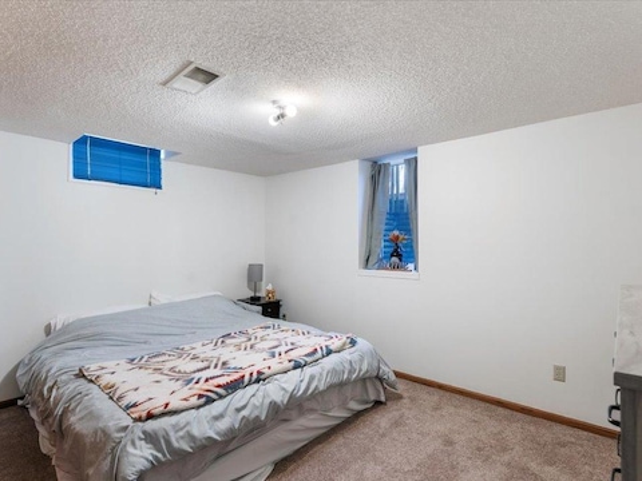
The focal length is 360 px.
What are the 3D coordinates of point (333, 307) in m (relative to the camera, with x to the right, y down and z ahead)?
(0.15, 0.80, 4.22)

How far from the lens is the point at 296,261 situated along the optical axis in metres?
4.61

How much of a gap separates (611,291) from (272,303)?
3359 millimetres

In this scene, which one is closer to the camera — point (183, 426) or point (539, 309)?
point (183, 426)

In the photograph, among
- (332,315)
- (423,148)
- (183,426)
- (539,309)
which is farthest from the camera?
(332,315)

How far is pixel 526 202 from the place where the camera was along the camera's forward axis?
9.39 feet

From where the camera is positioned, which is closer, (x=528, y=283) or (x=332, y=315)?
(x=528, y=283)

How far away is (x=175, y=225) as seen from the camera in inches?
158

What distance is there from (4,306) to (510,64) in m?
4.00

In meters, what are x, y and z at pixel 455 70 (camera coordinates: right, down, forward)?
(0.72, -0.91, 1.91)

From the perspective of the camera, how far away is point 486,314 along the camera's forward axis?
10.0 ft

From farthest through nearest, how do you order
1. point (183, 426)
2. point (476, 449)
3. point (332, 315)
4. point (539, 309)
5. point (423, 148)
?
1. point (332, 315)
2. point (423, 148)
3. point (539, 309)
4. point (476, 449)
5. point (183, 426)

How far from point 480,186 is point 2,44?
10.6 feet

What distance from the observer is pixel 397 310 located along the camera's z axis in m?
3.64

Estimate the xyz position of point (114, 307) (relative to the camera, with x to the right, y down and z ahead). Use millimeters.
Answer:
(-1979, 647, 3432)

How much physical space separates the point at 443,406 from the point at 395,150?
2.38m

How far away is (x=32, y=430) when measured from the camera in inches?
100

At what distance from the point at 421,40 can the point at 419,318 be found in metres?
2.54

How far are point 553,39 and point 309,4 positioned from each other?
44.1 inches

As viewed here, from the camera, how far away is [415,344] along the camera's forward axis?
11.5 feet

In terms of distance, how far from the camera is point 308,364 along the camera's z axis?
2451mm

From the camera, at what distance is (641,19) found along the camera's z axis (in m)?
1.47

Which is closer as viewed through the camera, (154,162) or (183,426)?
(183,426)
